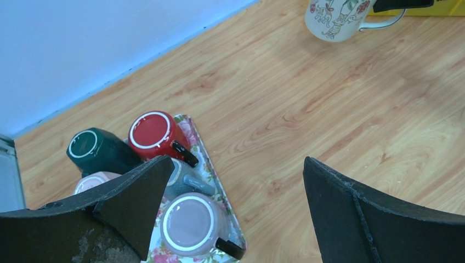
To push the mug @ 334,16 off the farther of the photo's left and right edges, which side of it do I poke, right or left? Right
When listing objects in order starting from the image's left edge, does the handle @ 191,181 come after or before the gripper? Before
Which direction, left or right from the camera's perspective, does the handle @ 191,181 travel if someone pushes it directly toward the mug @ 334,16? Right
